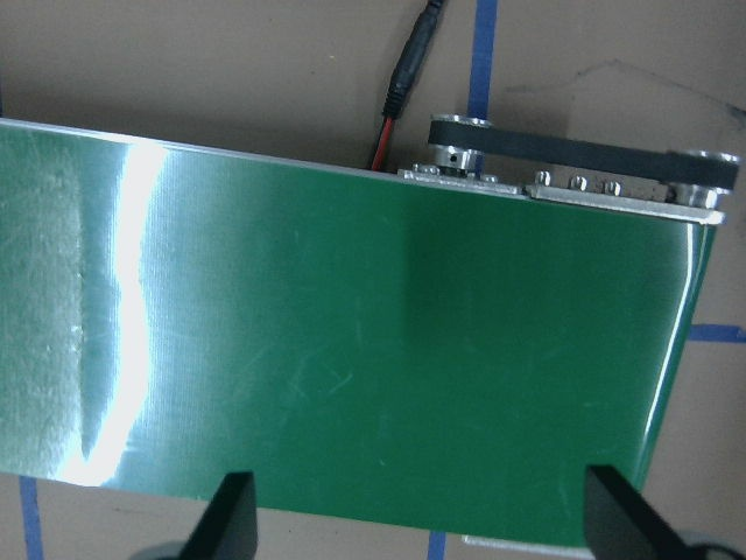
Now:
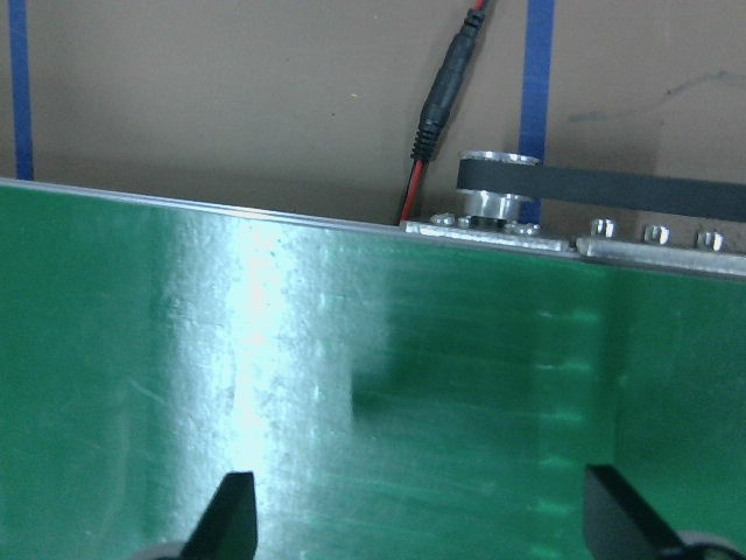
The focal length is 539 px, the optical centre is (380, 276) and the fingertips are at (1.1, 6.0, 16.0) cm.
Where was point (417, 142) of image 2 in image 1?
[388, 102]
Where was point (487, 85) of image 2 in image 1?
[444, 57]
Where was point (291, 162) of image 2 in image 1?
[275, 112]
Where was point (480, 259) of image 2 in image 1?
[461, 200]
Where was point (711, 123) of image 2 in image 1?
[607, 99]
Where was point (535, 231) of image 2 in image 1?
[496, 179]
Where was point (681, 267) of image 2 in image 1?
[596, 207]
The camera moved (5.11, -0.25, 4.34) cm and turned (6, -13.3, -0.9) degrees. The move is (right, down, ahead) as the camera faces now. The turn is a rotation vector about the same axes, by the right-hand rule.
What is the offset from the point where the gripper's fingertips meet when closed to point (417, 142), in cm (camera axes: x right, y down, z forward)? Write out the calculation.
Same point in image 1: (388, 102)
Lens distortion: small
With the camera's turn undone = (388, 102) rotated by (-6, 13.3, 0.9) degrees = (516, 159)
Shift in x = 516 - 417 = 99 px
Pixels from centre = 516 - 380 = 136 px
Depth = (focal length · move right - pixels from centre · move ahead) / shift = (539 · 5.11 - 136 · 4.34) / 99 = (2754.29 - 590.24) / 99 = 2164.05 / 99 = 21.9 cm
Right of the camera = (x - centre x) · depth / focal length = (417 - 380) · 21.9 / 539 = 1.5 cm
Down from the camera = (y - centre y) · depth / focal length = (142 - 276) · 21.9 / 539 = -5.4 cm
Offset = (right, down, depth) - fingertips = (1.5, -5.4, 21.9) - (1.1, 6.0, 16.0) = (0.4, -11.4, 5.9) cm
Between the fingers? no
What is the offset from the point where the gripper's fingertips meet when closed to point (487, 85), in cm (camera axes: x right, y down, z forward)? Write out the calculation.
Same point in image 1: (444, 57)
Lens distortion: small
With the camera's turn undone = (444, 57) rotated by (-6, 13.3, 0.9) degrees = (575, 112)
Shift in x = 575 - 487 = 88 px
Pixels from centre = 575 - 380 = 195 px
Depth = (focal length · move right - pixels from centre · move ahead) / shift = (539 · 5.11 - 195 · 4.34) / 88 = (2754.29 - 846.3) / 88 = 1907.99 / 88 = 21.7 cm
Right of the camera = (x - centre x) · depth / focal length = (487 - 380) · 21.7 / 539 = 4.3 cm
Down from the camera = (y - centre y) · depth / focal length = (85 - 276) · 21.7 / 539 = -7.7 cm
Offset = (right, down, depth) - fingertips = (4.3, -7.7, 21.7) - (1.1, 6.0, 16.0) = (3.2, -13.7, 5.7) cm
Between the fingers? no
